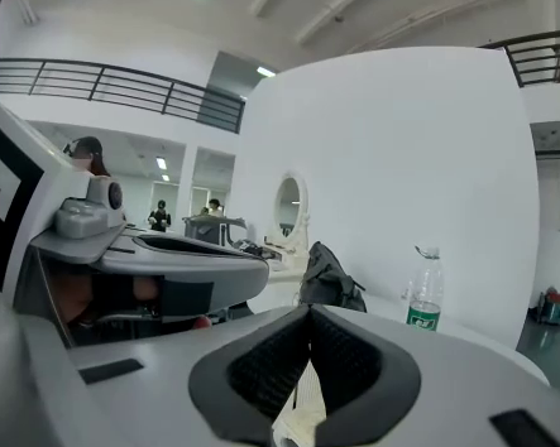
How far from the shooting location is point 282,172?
1.931 meters

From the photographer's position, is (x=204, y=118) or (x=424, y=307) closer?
(x=424, y=307)

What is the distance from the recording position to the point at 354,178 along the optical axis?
1.124 metres

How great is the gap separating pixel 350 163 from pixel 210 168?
368.2 cm

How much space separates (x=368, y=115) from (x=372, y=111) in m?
0.035

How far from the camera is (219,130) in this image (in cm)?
363.0

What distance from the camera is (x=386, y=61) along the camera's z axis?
0.900m

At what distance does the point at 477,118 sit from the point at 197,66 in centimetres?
484.5

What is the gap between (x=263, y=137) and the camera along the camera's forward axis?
2485 millimetres

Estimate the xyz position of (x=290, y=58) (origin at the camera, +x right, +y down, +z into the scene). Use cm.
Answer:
(11.1, -419.1, 391.4)

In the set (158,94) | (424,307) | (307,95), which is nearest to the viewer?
(424,307)

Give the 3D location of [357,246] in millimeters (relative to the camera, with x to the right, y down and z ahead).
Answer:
(457, 145, 1077)

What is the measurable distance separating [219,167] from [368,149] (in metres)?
3.713

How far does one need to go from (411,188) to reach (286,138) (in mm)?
1493

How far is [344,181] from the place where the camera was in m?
1.200

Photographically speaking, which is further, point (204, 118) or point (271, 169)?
point (204, 118)

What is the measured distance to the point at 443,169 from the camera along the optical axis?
65.2 cm

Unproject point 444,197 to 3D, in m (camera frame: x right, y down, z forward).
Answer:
(0.718, -0.108, 0.649)

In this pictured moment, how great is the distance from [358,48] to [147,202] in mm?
6529

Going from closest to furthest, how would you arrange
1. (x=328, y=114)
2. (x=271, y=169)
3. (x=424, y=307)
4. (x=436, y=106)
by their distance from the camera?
(x=424, y=307)
(x=436, y=106)
(x=328, y=114)
(x=271, y=169)

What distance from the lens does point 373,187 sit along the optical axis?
0.994 metres

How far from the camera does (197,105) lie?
337.8 cm

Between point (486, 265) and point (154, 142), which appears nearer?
point (486, 265)
